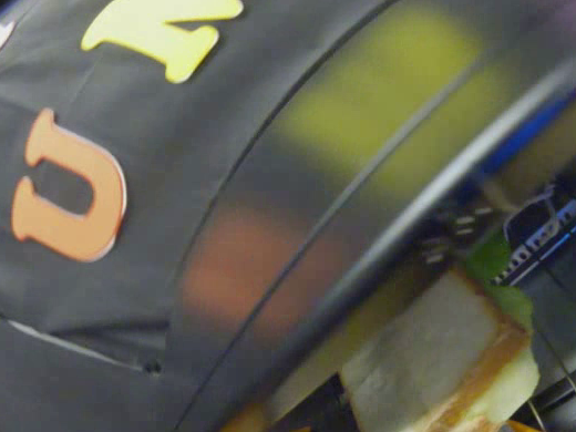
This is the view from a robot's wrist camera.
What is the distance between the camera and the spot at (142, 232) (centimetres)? 57.4 centimetres
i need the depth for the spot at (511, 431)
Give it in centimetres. 8.9 centimetres
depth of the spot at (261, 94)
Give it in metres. 0.499 metres
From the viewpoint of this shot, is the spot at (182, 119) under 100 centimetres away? yes
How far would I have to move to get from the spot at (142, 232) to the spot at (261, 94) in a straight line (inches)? 12.1 inches
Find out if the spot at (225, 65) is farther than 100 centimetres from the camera no
